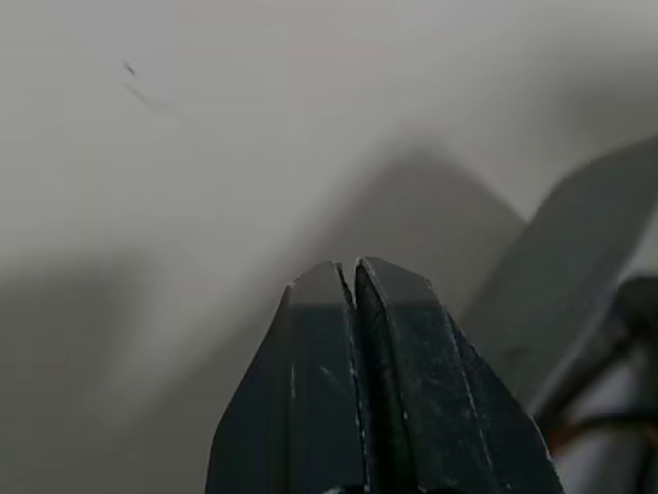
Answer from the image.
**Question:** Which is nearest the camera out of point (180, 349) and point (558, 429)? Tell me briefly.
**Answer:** Point (180, 349) is the nearer one.

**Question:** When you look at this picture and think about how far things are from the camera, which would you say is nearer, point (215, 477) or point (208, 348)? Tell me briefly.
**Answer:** That's point (215, 477).

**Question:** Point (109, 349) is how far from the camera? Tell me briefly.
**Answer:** 5.0 inches or so.

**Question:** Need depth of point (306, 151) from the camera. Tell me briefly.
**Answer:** I'd say 6.4 inches.

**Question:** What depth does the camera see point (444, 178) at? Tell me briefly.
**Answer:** Close to 6.9 inches.

